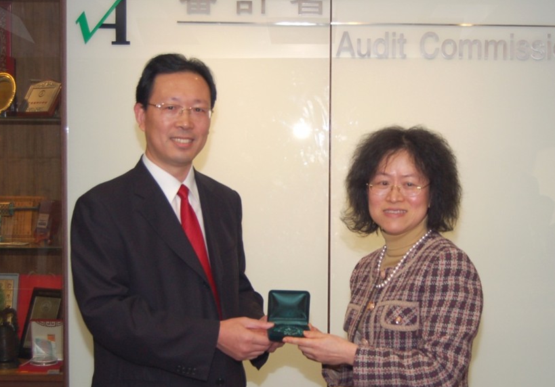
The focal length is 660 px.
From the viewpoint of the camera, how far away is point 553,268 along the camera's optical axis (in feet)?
9.28

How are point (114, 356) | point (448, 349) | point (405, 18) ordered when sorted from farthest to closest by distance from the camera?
point (405, 18) → point (114, 356) → point (448, 349)

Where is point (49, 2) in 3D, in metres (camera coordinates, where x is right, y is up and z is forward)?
(-0.96, 0.80, 2.76)

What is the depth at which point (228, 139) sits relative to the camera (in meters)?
2.80

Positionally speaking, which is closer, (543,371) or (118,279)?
(118,279)

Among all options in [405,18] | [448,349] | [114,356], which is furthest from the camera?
[405,18]

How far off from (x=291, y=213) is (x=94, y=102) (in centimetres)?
95

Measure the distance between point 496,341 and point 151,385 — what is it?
1.52 meters

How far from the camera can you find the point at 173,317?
6.62 ft

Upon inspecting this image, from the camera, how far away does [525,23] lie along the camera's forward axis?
109 inches

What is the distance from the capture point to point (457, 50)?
278 cm

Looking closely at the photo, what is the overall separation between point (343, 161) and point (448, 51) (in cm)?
64

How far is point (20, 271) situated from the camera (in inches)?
112

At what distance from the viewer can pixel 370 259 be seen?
81.1 inches

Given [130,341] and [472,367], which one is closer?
[130,341]

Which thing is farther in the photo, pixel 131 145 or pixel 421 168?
pixel 131 145

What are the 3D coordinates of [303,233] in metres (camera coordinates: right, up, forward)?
(0.11, -0.17, 2.80)

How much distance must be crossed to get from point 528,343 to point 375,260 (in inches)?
47.1

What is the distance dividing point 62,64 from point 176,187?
921 millimetres

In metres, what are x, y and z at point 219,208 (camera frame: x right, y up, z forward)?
(-0.21, -0.05, 2.37)

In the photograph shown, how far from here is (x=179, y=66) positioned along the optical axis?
222cm

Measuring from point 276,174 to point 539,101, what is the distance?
115cm

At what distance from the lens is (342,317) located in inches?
110
